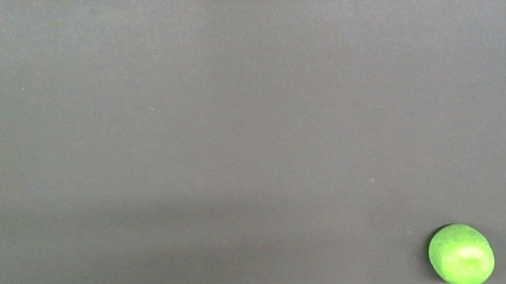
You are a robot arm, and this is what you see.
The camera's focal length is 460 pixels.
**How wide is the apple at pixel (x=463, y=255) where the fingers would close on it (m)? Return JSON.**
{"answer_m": 0.081}

